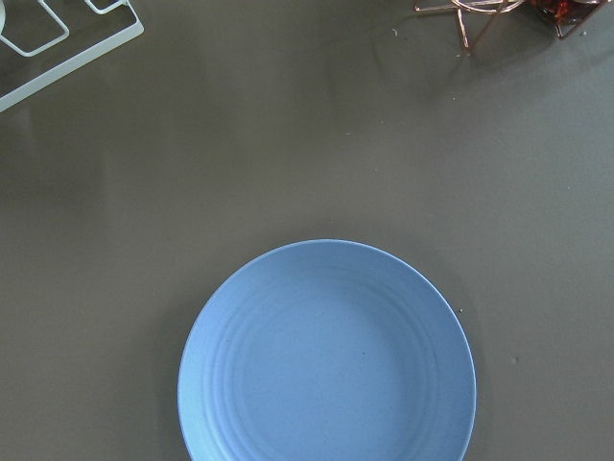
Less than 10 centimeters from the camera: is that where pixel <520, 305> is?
no
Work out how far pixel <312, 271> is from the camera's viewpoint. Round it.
~36 centimeters
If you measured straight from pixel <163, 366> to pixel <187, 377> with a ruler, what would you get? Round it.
~4 centimeters
